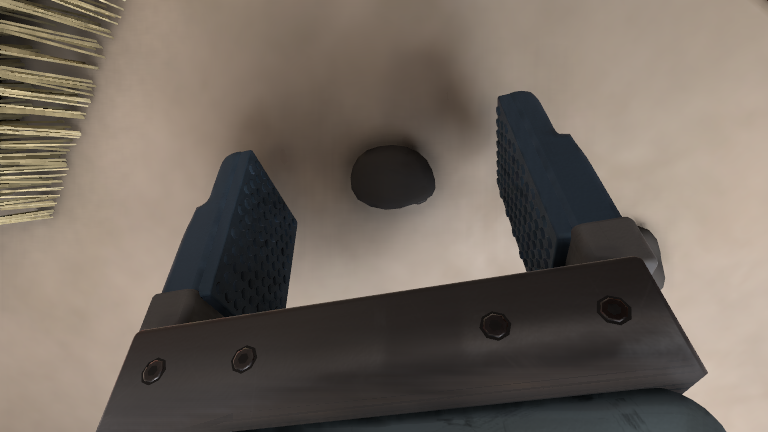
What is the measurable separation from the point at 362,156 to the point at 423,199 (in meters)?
0.029

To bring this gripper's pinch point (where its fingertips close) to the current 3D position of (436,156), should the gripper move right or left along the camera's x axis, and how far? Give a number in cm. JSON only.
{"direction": "right", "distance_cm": 2.2}

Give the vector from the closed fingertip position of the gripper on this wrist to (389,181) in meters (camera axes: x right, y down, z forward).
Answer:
(0.003, 0.003, 0.017)

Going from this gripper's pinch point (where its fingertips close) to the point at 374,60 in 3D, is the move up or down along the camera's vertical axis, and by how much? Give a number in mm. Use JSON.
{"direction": "up", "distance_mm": 43}

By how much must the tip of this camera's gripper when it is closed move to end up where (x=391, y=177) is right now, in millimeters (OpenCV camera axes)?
(3, 2, 16)

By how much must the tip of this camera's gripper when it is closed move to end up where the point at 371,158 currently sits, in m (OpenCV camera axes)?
(-0.004, -0.006, 0.018)

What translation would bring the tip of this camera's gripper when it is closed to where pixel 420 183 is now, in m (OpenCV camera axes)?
(0.014, 0.004, 0.015)

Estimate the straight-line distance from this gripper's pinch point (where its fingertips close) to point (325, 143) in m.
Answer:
0.040

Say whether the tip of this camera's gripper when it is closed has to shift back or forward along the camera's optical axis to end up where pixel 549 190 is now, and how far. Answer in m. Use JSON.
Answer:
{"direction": "back", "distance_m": 0.046}

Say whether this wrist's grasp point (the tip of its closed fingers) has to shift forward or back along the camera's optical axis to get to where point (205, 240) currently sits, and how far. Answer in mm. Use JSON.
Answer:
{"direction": "back", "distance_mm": 33}

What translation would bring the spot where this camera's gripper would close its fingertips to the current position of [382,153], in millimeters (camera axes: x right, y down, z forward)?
(0, -8, 18)

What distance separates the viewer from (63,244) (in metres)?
0.186

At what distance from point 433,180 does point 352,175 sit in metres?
0.032

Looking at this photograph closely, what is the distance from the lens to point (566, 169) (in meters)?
0.086

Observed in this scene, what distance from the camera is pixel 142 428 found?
0.208 ft

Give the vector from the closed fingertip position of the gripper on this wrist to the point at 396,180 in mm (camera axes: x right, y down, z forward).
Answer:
(5, 3, 16)

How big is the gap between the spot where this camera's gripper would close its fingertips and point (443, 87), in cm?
4.5

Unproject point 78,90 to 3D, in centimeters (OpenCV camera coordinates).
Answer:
(-12.7, -5.2, 16.0)

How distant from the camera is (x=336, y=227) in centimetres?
17.2

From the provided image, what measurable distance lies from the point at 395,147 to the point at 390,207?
2.3cm
